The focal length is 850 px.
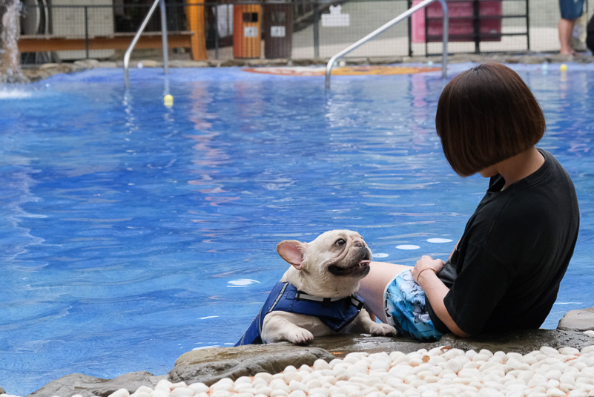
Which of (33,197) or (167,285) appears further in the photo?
(33,197)

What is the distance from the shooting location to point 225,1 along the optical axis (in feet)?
87.4

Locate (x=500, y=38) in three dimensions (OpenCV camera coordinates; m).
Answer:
(5.12, -4.00, 21.45)

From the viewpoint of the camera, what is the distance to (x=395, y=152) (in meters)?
9.99

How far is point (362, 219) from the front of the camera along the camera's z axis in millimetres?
6956

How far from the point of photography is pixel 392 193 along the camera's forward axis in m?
7.92

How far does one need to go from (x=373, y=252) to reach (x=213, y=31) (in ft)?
66.6

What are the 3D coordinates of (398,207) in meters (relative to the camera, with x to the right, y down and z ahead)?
(0.88, 0.08, 7.37)

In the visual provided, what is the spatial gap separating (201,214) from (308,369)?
424cm

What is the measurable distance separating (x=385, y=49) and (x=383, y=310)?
68.7 feet

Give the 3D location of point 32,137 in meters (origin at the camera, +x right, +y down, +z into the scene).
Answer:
(-3.64, -0.84, 11.62)

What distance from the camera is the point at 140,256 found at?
613cm

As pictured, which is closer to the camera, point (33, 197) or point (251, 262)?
point (251, 262)

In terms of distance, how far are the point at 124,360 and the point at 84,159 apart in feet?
19.1

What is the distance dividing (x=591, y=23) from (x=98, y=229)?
1543 cm

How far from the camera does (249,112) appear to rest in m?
13.7

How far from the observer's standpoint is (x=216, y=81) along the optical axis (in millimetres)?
18687

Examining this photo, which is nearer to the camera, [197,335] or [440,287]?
[440,287]

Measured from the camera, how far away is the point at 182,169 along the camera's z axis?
30.3 feet

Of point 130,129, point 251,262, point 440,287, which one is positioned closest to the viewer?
point 440,287

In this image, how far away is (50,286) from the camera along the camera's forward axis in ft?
18.0

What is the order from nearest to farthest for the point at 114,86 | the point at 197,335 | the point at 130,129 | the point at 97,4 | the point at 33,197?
1. the point at 197,335
2. the point at 33,197
3. the point at 130,129
4. the point at 114,86
5. the point at 97,4

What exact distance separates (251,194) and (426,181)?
1775 mm
